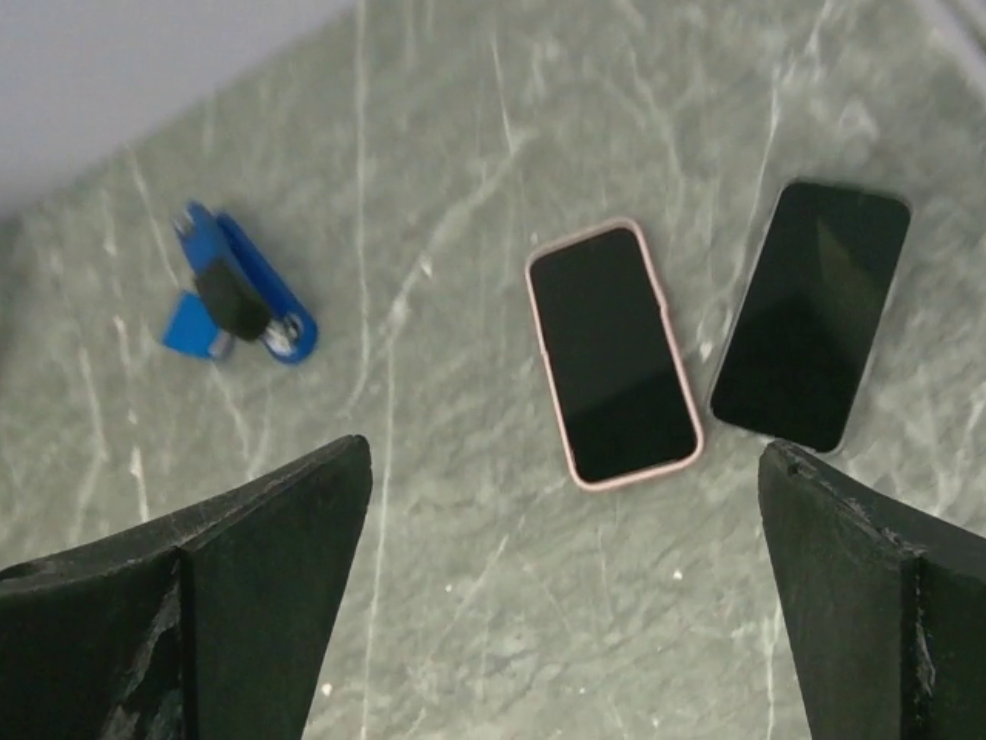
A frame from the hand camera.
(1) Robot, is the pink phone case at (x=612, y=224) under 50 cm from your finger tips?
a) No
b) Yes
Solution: b)
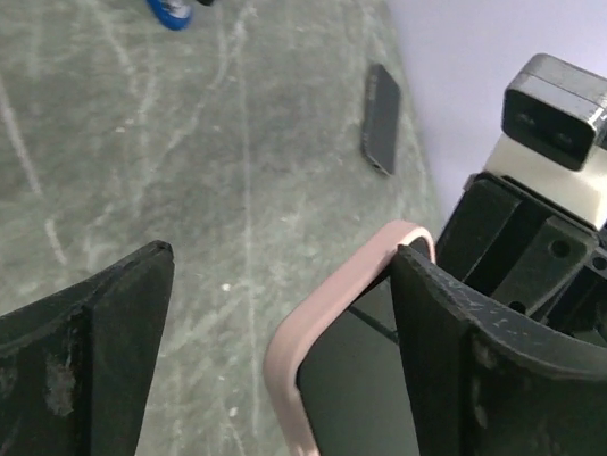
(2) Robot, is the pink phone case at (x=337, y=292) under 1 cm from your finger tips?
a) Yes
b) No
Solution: b)
